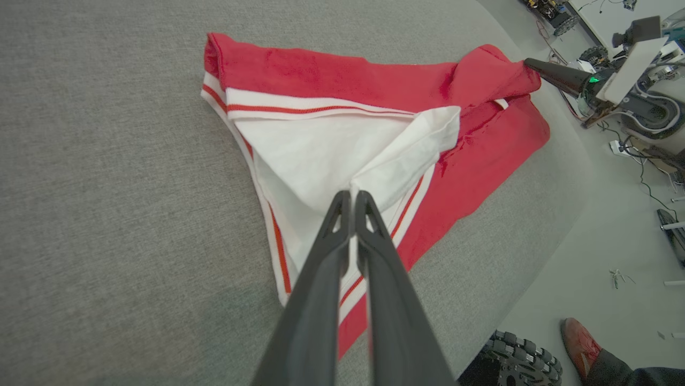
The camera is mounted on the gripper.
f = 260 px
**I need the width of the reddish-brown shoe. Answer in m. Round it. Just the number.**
0.09

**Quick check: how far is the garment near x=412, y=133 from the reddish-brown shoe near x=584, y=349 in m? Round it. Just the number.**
1.02

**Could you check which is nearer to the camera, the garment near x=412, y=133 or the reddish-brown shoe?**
garment

